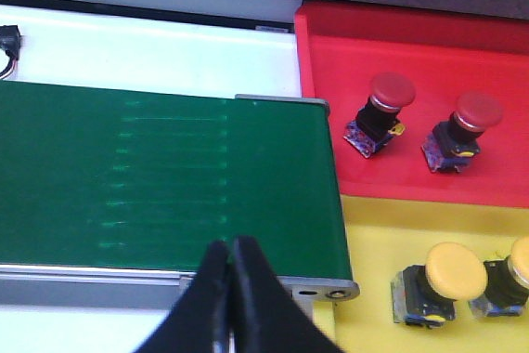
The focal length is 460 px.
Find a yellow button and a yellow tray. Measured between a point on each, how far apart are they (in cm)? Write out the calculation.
Yellow button: at (456, 272), depth ≈ 28.7 cm
Yellow tray: at (392, 232), depth ≈ 38.6 cm
Difference in the image plane ≈ 0.8 cm
Depth difference = 38.6 - 28.7 = 9.9 cm
Total distance = √(difference in the image plane² + depth difference²) = √(0.8² + 9.9²) = 9.9 cm
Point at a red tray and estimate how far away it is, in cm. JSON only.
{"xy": [451, 54], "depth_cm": 53.1}
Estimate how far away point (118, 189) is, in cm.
31.1
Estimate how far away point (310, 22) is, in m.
0.515
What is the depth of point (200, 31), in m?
0.522
